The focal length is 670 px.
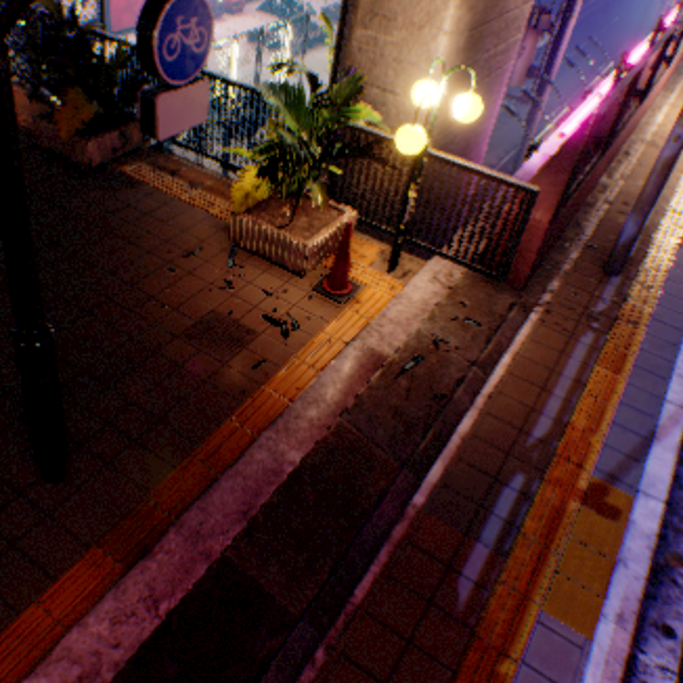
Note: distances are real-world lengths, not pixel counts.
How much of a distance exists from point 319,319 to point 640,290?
426 cm

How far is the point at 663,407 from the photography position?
697 cm

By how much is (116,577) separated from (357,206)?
5979 millimetres

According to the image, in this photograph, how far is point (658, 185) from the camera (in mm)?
7897

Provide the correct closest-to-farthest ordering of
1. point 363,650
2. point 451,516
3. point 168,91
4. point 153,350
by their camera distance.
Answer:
point 168,91 < point 363,650 < point 451,516 < point 153,350

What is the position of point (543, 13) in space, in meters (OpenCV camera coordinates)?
(4.21, -6.96, 14.35)

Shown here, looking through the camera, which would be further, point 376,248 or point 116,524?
point 376,248

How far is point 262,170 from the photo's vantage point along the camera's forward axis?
6.24 metres

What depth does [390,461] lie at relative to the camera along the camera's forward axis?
569cm

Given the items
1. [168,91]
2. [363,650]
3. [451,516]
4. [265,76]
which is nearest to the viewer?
[168,91]

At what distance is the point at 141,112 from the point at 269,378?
2.74 meters

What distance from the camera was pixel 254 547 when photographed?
4.74m

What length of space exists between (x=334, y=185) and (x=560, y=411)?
3690 mm

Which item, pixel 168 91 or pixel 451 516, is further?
pixel 451 516

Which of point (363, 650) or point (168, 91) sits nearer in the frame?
point (168, 91)

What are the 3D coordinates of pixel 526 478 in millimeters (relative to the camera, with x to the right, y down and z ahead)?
(1544, 1155, 5948)

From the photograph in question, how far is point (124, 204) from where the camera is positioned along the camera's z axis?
7.86 m

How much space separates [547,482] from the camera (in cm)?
595

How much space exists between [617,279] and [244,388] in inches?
206

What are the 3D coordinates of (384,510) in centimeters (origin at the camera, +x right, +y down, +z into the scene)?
(31, 131, 538)

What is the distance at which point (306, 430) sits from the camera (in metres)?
5.58

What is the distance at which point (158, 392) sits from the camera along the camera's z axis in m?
5.68

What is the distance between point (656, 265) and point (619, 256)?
36.6 inches
